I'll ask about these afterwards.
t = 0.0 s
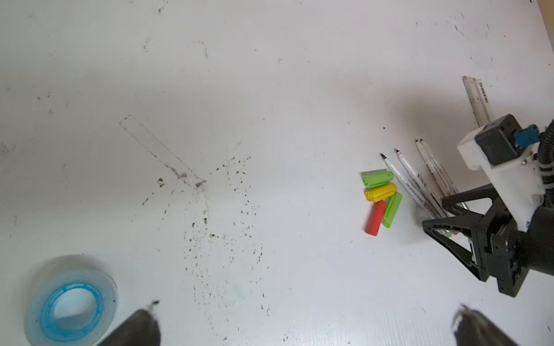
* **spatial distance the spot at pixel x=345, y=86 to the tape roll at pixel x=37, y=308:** 13.4 inches.
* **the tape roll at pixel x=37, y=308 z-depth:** 8.9 inches.
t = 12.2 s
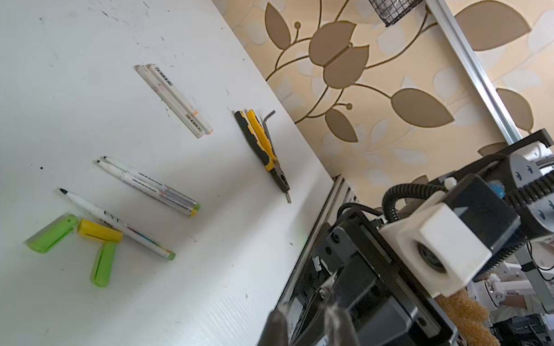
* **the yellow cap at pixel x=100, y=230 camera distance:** 13.6 inches.
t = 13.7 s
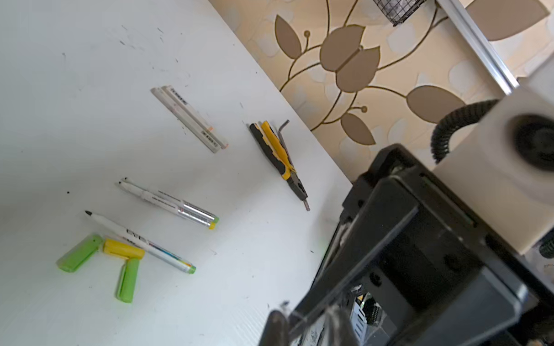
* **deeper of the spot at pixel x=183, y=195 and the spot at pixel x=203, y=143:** The spot at pixel x=203, y=143.
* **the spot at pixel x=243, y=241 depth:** 18.8 inches.
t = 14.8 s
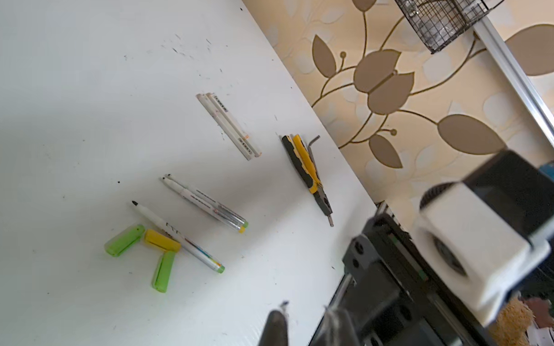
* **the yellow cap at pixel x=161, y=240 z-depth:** 14.8 inches.
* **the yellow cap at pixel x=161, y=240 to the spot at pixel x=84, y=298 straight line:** 3.4 inches.
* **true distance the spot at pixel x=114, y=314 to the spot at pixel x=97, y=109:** 9.0 inches.
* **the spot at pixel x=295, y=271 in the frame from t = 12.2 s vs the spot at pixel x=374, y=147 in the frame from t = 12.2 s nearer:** The spot at pixel x=295, y=271 in the frame from t = 12.2 s.
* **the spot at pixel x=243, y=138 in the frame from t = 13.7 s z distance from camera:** 23.4 inches.
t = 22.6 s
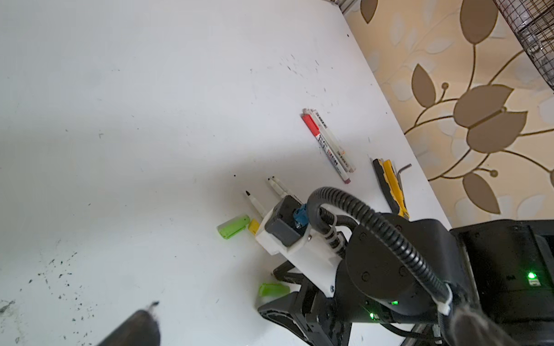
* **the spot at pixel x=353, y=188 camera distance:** 21.8 inches.
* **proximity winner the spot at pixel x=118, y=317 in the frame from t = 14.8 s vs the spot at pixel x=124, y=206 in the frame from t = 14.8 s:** The spot at pixel x=118, y=317 in the frame from t = 14.8 s.
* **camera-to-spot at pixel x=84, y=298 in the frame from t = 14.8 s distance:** 12.4 inches.
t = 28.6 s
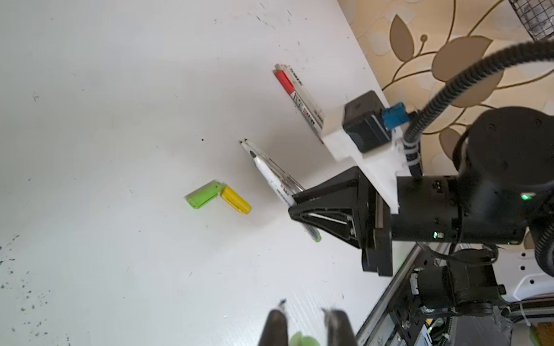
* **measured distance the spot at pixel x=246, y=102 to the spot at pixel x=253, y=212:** 6.1 inches.
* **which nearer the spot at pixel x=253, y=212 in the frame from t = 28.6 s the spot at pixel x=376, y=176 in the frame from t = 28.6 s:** The spot at pixel x=376, y=176 in the frame from t = 28.6 s.
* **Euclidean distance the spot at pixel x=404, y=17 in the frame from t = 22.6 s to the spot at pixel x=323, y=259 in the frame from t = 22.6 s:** 29.6 inches.
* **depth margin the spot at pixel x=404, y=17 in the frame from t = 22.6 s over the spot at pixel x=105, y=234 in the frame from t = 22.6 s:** 17.9 inches.
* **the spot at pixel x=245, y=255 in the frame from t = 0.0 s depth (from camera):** 11.6 inches.
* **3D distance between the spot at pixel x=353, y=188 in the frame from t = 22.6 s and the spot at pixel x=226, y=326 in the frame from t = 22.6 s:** 12.3 inches.
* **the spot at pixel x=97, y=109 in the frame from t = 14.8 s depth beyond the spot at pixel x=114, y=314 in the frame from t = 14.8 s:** 3.2 inches.
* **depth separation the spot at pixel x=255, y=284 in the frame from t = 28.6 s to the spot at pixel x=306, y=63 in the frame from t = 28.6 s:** 8.1 inches.
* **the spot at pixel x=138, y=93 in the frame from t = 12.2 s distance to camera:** 18.3 inches.
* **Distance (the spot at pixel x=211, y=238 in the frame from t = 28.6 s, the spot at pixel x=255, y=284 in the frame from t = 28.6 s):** 2.9 inches.
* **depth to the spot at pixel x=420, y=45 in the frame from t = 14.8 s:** 26.4 inches.
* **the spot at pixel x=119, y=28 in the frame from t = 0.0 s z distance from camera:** 11.6 inches.
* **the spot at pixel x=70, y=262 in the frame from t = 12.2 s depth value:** 12.6 inches.
